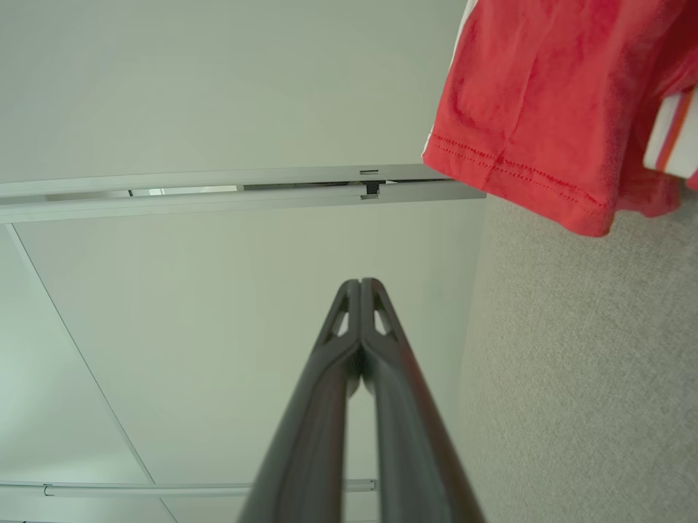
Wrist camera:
(1) Depth to point [536, 330], please.
Solution: About 23.1 cm
(2) Compare point [654, 395] with point [528, 247]: which one is closer to the camera?
Solution: Point [654, 395]
(3) How far is it from point [692, 386] over to point [654, 395]?
Solution: About 1.9 cm
(4) What's the depth of point [676, 298] in this frame?
Solution: About 13.4 cm
(5) Given 30 cm, is point [686, 430] nearer the camera than that?
Solution: Yes
